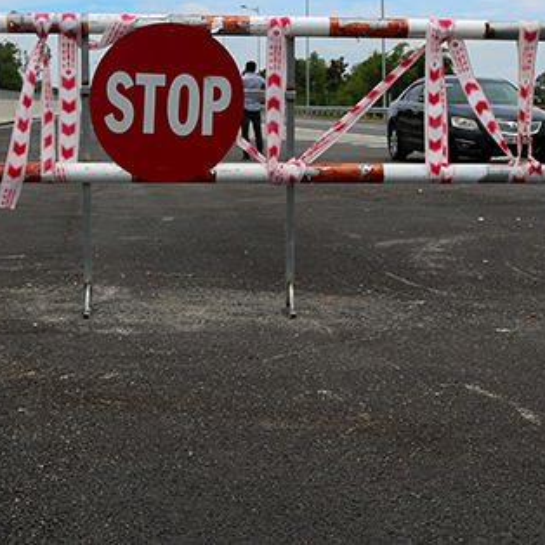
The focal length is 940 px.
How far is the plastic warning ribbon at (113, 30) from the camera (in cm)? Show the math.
Edge pixels: (90, 47), (135, 15)
Actual size ≈ 30.8 cm
Size in pixels = √((135 - 90)² + (47 - 15)²) = 55 px
Distance from the camera = focal length · actual size / size in pixels = 940 · 30.8 / 55 = 526.4 cm
